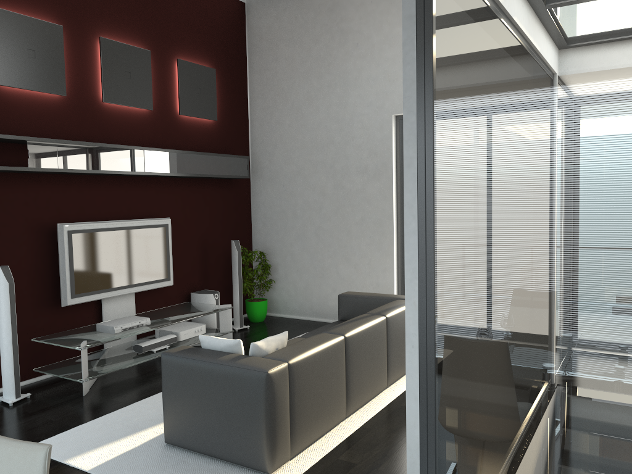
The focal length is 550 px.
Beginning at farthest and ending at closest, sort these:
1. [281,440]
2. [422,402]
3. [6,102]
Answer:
[6,102]
[281,440]
[422,402]

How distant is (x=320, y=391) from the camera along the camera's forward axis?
12.4 feet

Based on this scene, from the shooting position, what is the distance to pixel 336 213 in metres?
7.30

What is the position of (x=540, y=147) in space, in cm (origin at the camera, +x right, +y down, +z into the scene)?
(70, -28, 170)

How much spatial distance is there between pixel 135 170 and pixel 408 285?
459cm

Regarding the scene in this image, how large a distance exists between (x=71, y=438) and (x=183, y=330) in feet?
7.44

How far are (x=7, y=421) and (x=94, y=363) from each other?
3.49ft

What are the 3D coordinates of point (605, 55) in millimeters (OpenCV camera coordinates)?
(842, -529, 1593)

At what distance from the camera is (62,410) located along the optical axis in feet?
14.7

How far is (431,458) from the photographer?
1958mm

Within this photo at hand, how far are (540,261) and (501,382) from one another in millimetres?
426

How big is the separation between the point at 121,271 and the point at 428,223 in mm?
4658

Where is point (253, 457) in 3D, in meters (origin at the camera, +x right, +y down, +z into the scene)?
(-0.38, 1.35, 3.34)

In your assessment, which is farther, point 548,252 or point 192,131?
point 192,131

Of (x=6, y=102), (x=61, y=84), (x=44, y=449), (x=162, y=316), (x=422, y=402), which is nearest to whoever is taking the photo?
(x=44, y=449)

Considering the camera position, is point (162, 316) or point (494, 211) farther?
point (162, 316)

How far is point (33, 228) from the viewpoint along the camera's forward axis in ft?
17.1

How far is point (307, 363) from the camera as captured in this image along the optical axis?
3628mm

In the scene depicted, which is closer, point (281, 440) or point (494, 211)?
point (494, 211)

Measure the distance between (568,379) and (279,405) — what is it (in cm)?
202

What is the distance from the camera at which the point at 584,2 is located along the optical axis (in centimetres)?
161

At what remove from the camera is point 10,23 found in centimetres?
492

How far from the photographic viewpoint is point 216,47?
7.34 m
